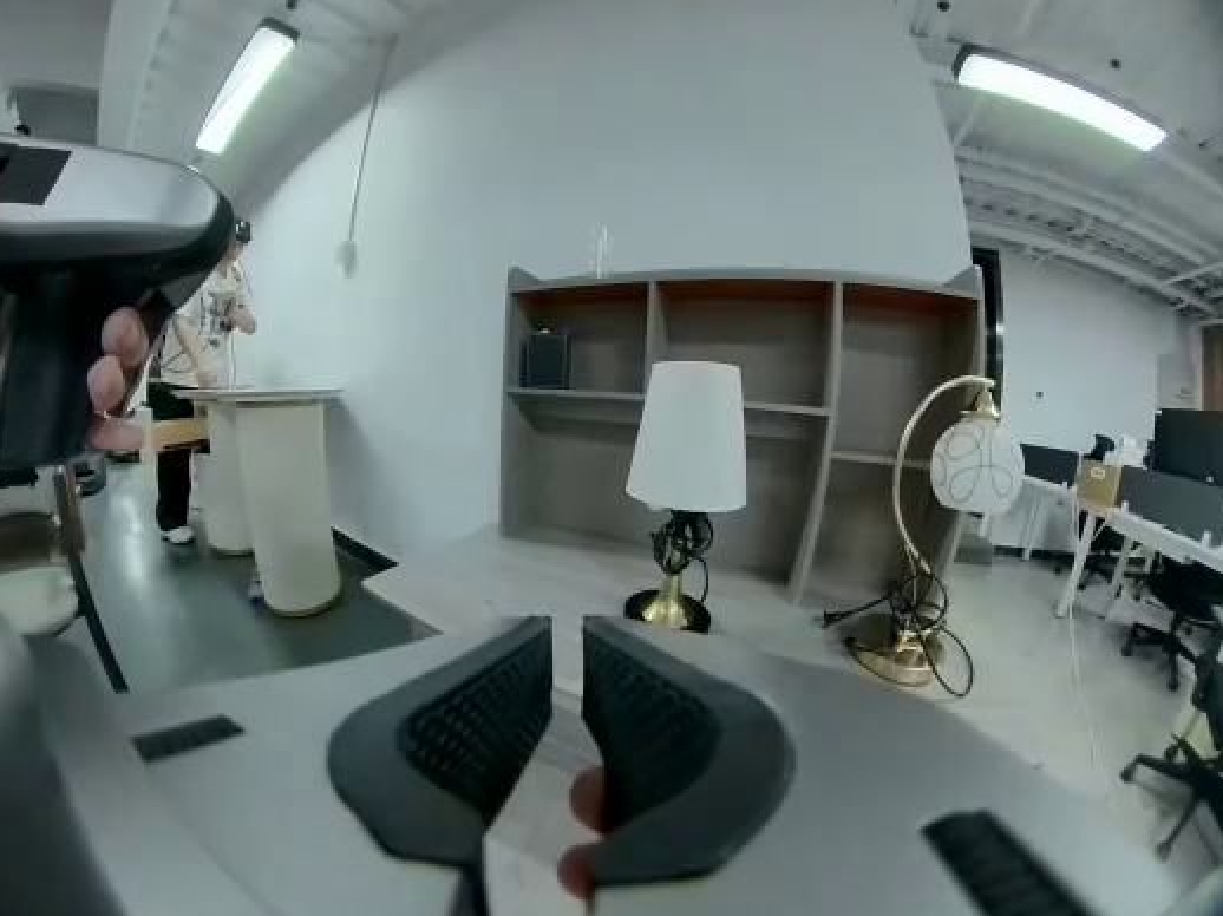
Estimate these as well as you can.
**Question:** Looking at the white shade near [690, 442], how wide is it? I need it in inches. A rough figure will do. Format: JSON
**Answer:** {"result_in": 5}

